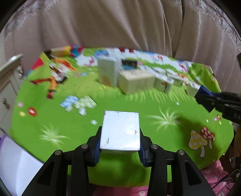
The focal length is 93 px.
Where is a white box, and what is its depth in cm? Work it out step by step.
Pixel: (120, 131)
Edge pixels: (101, 131), (140, 133)
Size in pixels = √((140 - 101)² + (133 - 131)²) = 39 px
Actual size ≈ 4.1 cm
Depth = focal length × actual size / size in pixels = 93 × 4.1 / 39 = 9.8 cm
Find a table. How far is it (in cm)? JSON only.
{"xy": [135, 105], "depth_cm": 22.4}
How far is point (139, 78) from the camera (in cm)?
23.6
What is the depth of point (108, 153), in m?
0.096
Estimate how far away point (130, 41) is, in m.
0.489
